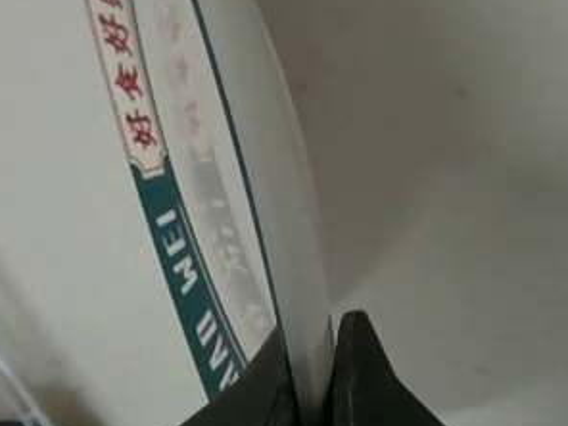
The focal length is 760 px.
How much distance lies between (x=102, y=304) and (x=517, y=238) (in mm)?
209

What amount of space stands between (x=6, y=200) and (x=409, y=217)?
0.220 metres

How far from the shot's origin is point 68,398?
1.340ft

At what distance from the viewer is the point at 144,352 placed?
325mm

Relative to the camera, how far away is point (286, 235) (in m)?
0.120

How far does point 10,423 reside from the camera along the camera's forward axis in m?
0.450

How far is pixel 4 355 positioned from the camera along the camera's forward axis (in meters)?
0.443

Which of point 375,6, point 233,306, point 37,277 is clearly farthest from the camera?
point 37,277

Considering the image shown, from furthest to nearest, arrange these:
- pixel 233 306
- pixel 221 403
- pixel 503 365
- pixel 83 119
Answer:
1. pixel 83 119
2. pixel 233 306
3. pixel 503 365
4. pixel 221 403

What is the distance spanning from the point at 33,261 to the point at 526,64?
0.270m

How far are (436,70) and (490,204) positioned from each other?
0.110ft

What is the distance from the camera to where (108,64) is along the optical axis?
0.230 metres

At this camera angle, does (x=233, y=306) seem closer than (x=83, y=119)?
Yes

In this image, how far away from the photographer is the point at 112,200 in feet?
0.937

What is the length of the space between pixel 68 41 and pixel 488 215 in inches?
6.19

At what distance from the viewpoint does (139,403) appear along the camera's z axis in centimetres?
35.1

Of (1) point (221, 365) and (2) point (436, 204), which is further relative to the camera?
(1) point (221, 365)

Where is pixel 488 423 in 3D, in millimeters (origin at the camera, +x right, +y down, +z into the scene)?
(57, 58, 205)

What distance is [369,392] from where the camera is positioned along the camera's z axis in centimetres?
9.8

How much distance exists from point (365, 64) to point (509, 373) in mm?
87

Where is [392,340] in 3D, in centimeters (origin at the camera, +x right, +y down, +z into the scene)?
(3.1, 3.7, 21.6)

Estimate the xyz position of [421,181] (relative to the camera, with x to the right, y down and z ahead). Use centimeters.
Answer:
(3.4, -0.8, 18.4)

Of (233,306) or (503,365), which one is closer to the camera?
(503,365)
